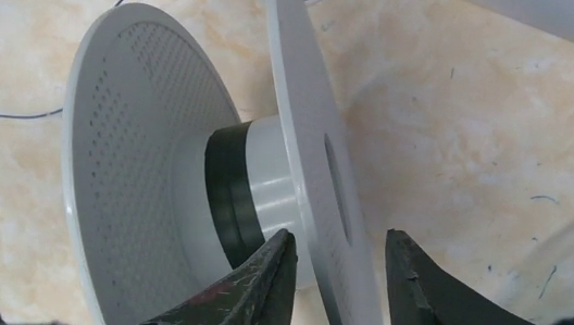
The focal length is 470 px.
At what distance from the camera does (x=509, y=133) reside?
296 mm

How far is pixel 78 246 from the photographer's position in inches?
5.24

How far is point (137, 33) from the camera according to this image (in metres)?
0.192

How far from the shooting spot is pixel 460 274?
0.299 m

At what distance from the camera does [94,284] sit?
0.133 m

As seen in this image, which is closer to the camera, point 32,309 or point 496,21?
point 496,21

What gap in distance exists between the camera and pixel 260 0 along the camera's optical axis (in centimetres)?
33.7

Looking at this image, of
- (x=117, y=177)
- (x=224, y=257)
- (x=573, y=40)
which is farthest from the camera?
(x=573, y=40)

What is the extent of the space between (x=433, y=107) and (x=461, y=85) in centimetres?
2.4

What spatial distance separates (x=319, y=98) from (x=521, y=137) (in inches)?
7.17

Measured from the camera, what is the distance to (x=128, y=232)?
0.156 metres

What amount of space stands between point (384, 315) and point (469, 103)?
15.3 cm

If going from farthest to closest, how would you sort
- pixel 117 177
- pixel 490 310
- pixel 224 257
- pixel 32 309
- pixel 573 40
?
1. pixel 32 309
2. pixel 573 40
3. pixel 224 257
4. pixel 117 177
5. pixel 490 310

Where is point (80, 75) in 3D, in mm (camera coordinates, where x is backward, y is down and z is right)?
(-151, -26, -61)

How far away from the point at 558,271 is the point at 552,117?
0.102 metres

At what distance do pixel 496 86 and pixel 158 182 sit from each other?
0.229m

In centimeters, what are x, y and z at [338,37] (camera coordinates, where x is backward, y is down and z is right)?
(-32.4, -8.6, 3.6)

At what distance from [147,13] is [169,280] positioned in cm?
10.7

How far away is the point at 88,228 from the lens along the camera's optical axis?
0.450 ft

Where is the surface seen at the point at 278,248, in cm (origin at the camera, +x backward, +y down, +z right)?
(-12.4, 2.2, -0.2)

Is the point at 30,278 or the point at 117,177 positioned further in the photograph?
the point at 30,278

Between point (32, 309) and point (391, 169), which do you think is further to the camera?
point (32, 309)

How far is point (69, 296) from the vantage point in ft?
1.170
